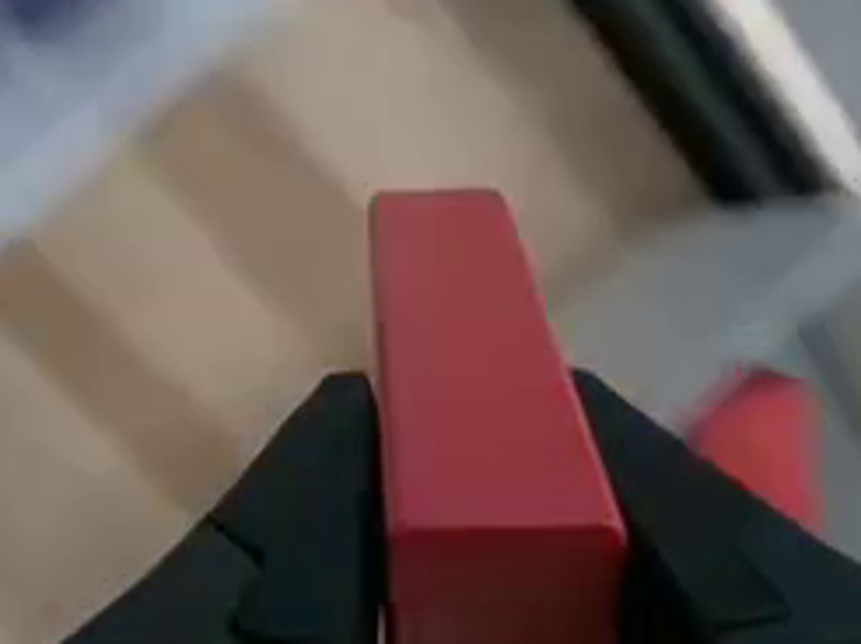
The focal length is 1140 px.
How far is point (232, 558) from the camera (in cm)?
7.0
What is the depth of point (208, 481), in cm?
24.3
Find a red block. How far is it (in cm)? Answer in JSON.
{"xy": [505, 526], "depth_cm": 7.2}
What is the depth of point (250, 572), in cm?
6.8
